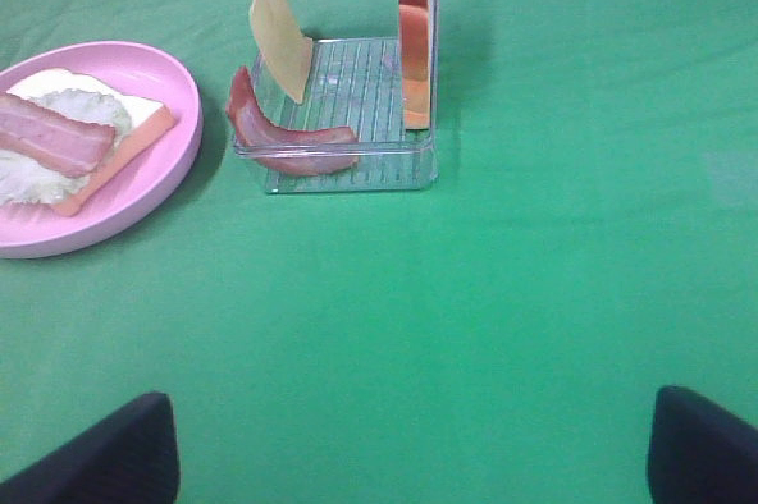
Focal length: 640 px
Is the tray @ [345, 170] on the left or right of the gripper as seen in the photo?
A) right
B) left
B)
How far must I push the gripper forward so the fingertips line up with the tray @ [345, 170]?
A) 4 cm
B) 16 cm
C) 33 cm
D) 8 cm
C)
